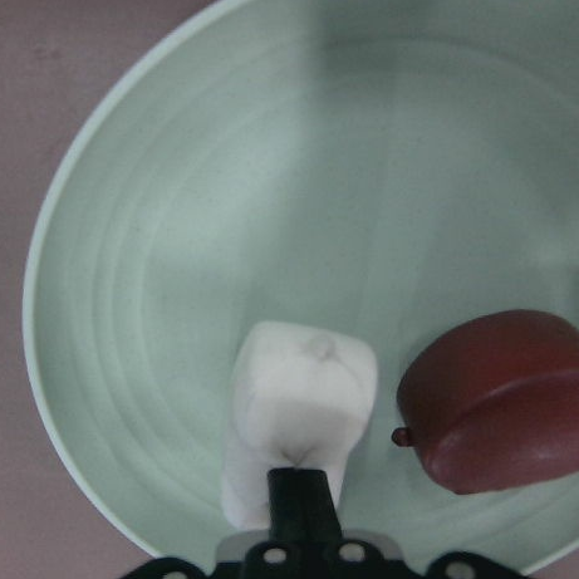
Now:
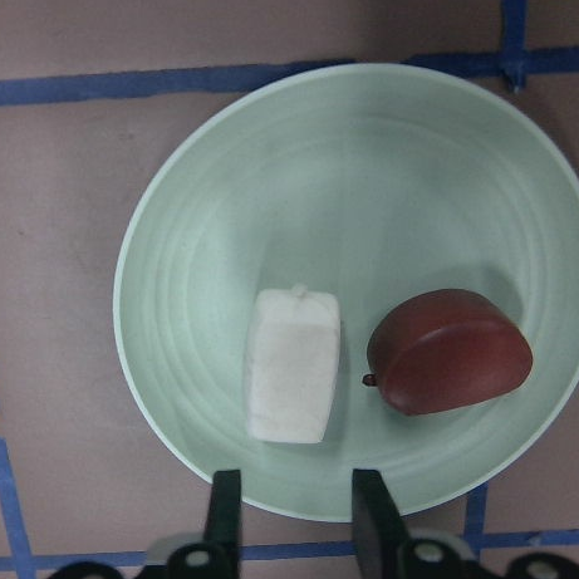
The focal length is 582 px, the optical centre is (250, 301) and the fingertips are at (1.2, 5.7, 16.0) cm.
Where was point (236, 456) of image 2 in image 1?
[216, 527]
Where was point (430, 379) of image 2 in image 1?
[494, 449]
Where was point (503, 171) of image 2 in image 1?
out of view
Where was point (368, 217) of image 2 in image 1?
[416, 202]
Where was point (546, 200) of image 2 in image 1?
out of view
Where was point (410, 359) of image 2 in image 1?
[468, 422]
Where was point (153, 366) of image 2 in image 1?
[90, 402]
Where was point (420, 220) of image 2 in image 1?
[490, 208]
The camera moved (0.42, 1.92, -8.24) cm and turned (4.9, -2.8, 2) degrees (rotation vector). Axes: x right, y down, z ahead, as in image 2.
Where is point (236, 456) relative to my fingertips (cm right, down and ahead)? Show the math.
Same point in image 1: (216, 527)
Lens distortion: small
Corrected for the turn = (216, 527) rotated by (-4.9, 2.8, -2) degrees = (253, 587)
Shift in y = 587 − 456 = 131 px
Pixels from centre = 587 − 301 = 286 px
Depth = (focal length × move down − pixels from centre × move ahead) / shift = (582 × 1.92 − 286 × (-8.24)) / 131 = (1117.44 − (-2356.64)) / 131 = 3474.08 / 131 = 26.5 cm
Right of the camera = (x − centre x) × depth / focal length = (236 − 250) × 26.5 / 582 = -0.6 cm
Down from the camera = (y − centre y) × depth / focal length = (456 − 301) × 26.5 / 582 = 7.1 cm
From the fingertips = (right, down, depth) − fingertips = (-0.6, 7.1, 26.5) − (1.2, 5.7, 16.0) = (-1.8, 1.4, 10.5) cm
Between the fingers? no
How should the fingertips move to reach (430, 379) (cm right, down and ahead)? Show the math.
Same point in image 1: (494, 449)
Lens distortion: small
Corrected for the turn = (494, 449) rotated by (-4.9, 2.8, -2) degrees = (541, 498)
Shift in y = 498 − 379 = 119 px
Pixels from centre = 498 − 301 = 197 px
Depth = (focal length × move down − pixels from centre × move ahead) / shift = (582 × 1.92 − 197 × (-8.24)) / 119 = (1117.44 − (-1623.28)) / 119 = 2740.72 / 119 = 23.0 cm
Right of the camera = (x − centre x) × depth / focal length = (430 − 250) × 23.0 / 582 = 7.1 cm
Down from the camera = (y − centre y) × depth / focal length = (379 − 301) × 23.0 / 582 = 3.1 cm
From the fingertips = (right, down, depth) − fingertips = (7.1, 3.1, 23.0) − (1.2, 5.7, 16.0) = (5.9, -2.6, 7.0) cm
Between the fingers? no
